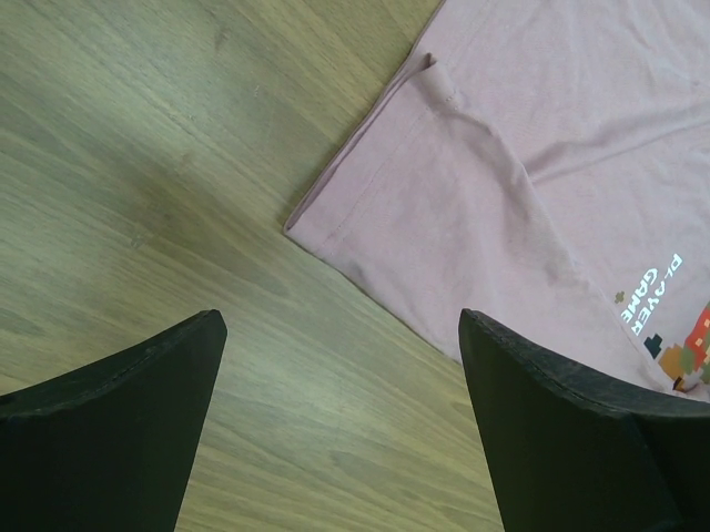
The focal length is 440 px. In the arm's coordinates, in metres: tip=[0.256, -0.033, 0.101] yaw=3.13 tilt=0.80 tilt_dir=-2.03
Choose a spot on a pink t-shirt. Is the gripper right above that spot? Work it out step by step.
Pink t-shirt: pixel (521, 182)
Spot straight below the gripper: (276, 273)
Offset right in the picture ≈ 0.164 m
Offset up in the picture ≈ 0.049 m
Picture right, in the arm's axes = (cos(yaw), sin(yaw)) = (cos(3.13), sin(3.13)) = (-1.000, 0.012)
Picture up, in the arm's axes = (-sin(yaw), cos(yaw)) = (-0.012, -1.000)
Move = offset right × picture right + offset up × picture up = 0.164 × (-1.000, 0.012) + 0.049 × (-0.012, -1.000) = (-0.165, -0.047) m
New position = tip + move = (0.256, -0.033) + (-0.165, -0.047) = (0.091, -0.080) m
Distance to move = √((-0.165)² + (-0.047)²) = 0.172 m
Lined up (within 0.02 m)? 0.172 ≥ 0.02, so no
